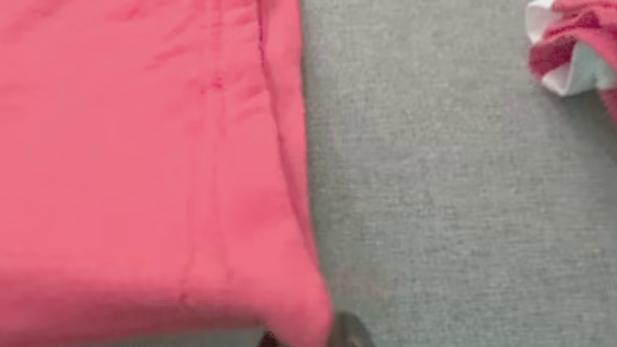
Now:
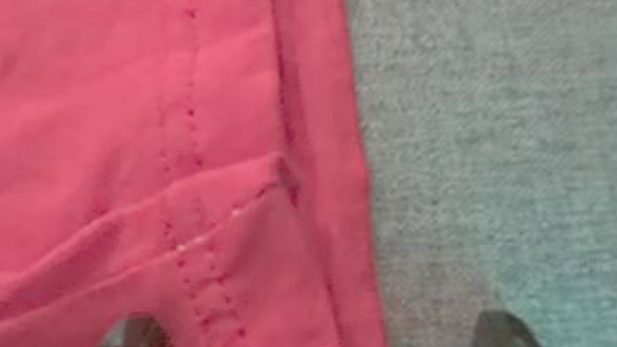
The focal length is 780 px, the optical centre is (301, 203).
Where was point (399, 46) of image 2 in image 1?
[392, 204]
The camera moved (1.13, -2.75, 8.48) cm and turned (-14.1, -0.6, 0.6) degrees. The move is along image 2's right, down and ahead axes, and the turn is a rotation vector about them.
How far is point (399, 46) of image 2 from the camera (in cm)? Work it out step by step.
Same point in image 1: (392, 204)
Lens distortion: small
Without the rotation = (392, 204) rotated by (14.1, 0.6, -0.6) degrees = (402, 7)
Parallax in y = 7 − 46 = -39 px
Pixels from centre = 7 − 203 = -196 px
Depth = (focal length × move down − pixels from centre × move ahead) / parallax = (780 × (-2.75) − (-196) × 8.48) / (-39) = (-2145 − (-1662.08)) / (-39) = -482.92 / (-39) = 12.4 cm
